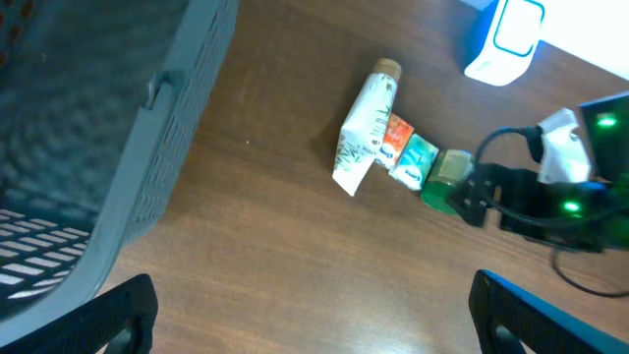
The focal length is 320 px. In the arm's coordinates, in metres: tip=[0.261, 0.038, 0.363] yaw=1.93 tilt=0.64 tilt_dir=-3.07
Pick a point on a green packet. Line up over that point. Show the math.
Green packet: at (411, 170)
Spot straight below the gripper: (260, 240)
Error right in the image ≈ 0.223 m
Error up in the image ≈ 0.107 m
Image right, in the arm's axes = (cos(yaw), sin(yaw)) = (cos(1.93), sin(1.93)) = (-0.352, 0.936)
Image up, in the arm's axes = (-sin(yaw), cos(yaw)) = (-0.936, -0.352)
Move = error right * image right + error up * image up = 0.223 * (-0.352, 0.936) + 0.107 * (-0.936, -0.352) = (-0.179, 0.171) m
Target = tip + move = (0.261, 0.038) + (-0.179, 0.171) = (0.082, 0.209) m
Distance to move = sqrt((-0.179)^2 + 0.171^2) = 0.248 m
Lined up to begin with (within 0.02 m)? 0.248 >= 0.02, so no
